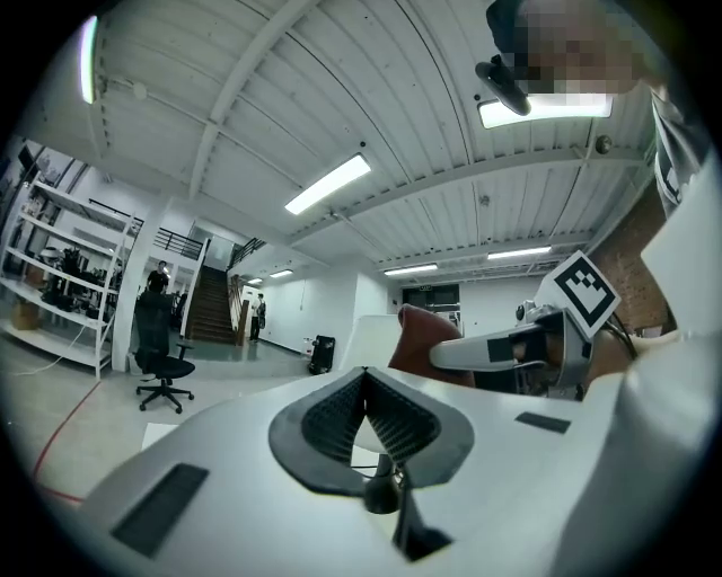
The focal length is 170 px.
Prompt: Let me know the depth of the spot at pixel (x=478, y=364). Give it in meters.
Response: 0.118 meters.

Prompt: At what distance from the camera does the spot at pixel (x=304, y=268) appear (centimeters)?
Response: 471.1 centimeters.

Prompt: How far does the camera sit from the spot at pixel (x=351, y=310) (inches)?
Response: 137.5 inches.

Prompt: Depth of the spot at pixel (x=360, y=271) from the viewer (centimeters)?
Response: 374.5 centimeters.

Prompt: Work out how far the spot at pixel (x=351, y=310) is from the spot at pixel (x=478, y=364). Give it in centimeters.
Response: 341.9 centimeters.

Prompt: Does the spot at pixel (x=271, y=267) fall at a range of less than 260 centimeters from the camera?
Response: No.

